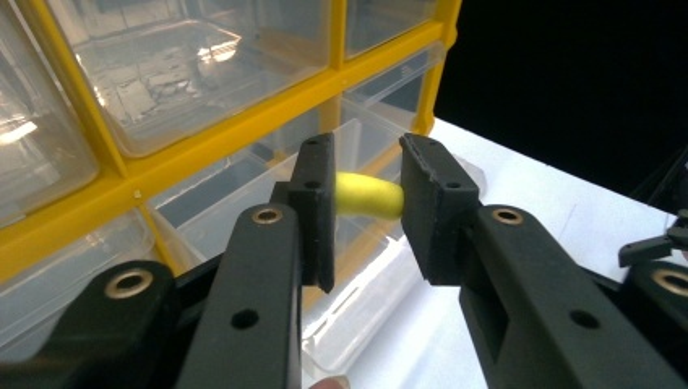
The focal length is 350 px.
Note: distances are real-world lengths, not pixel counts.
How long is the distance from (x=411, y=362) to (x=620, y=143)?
1027 millimetres

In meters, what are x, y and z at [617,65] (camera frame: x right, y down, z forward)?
(0.701, -0.332, 0.897)

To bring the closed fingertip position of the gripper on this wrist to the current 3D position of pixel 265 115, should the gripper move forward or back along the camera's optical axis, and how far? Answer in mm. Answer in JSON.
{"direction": "forward", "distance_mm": 56}

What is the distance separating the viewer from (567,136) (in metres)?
1.048

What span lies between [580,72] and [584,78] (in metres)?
0.022

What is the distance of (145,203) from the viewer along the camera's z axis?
0.130 metres

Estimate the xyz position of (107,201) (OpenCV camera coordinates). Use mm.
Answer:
(-81, 2, 120)

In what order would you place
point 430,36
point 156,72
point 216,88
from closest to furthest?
point 156,72 → point 216,88 → point 430,36

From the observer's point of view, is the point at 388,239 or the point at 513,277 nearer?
the point at 513,277

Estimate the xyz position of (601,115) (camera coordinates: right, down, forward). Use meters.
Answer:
(0.714, -0.220, 0.971)

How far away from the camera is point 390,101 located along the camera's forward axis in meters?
0.260

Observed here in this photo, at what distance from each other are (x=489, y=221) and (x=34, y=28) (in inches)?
4.98

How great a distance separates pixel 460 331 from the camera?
0.313 meters

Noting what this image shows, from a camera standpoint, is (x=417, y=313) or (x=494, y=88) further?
(x=494, y=88)

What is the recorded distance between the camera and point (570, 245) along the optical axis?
0.393 metres

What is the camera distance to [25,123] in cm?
10.2

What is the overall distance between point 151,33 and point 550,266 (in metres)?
0.135

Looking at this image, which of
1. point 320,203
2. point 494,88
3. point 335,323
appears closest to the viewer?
point 320,203

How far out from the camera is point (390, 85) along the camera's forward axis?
0.766ft

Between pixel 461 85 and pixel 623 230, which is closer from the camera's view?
pixel 623 230

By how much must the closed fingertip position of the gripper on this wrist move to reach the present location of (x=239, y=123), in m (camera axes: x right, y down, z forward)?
(-0.051, -0.026, 0.047)

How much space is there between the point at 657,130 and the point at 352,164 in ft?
3.527

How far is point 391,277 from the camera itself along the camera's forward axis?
34.9 centimetres

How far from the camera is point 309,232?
0.278 feet

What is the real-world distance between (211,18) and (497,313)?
0.449 feet

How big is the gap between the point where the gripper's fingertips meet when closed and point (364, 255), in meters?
0.254

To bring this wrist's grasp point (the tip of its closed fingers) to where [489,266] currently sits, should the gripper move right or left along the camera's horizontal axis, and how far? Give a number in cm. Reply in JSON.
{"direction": "right", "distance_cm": 2.4}
